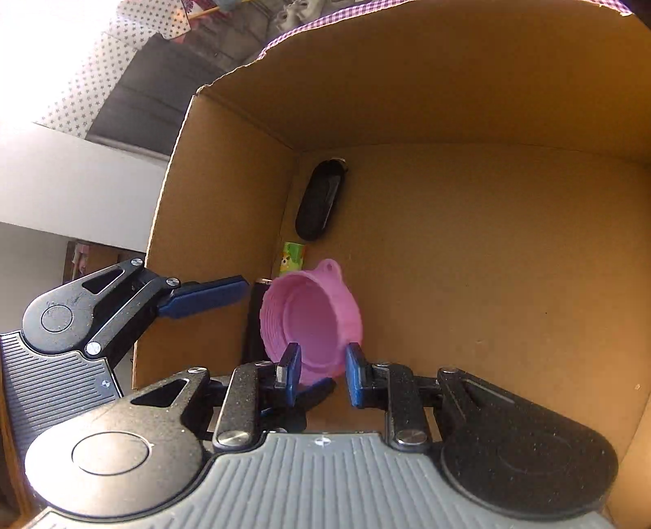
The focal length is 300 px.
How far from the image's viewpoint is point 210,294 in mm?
174

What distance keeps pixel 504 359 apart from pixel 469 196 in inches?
3.99

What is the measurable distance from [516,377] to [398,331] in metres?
0.081

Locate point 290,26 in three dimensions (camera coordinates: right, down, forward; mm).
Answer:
(-136, -1044, 937)

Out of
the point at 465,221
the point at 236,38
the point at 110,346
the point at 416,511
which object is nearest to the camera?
the point at 416,511

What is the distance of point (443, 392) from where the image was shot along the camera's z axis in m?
0.077

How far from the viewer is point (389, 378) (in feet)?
0.281

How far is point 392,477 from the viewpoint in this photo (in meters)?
0.046

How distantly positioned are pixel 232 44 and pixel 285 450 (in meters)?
1.675

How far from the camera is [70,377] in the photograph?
88 mm

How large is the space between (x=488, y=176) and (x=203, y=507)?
0.204m

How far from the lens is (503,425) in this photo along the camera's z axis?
0.179 feet

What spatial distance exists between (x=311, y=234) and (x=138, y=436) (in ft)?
0.629

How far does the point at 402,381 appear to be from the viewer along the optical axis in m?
0.083

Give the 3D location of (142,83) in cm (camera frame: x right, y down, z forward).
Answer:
(-56.9, -61.3, 68.5)

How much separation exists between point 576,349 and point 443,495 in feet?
0.498

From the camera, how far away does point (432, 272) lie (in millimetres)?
181

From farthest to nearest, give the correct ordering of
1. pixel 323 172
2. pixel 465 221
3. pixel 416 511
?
pixel 323 172, pixel 465 221, pixel 416 511

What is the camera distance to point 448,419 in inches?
2.67

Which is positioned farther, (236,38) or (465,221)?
(236,38)

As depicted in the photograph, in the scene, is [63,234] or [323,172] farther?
[63,234]

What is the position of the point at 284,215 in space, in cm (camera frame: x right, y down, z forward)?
(-3.2, -5.1, 24.6)

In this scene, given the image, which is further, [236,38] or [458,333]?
[236,38]
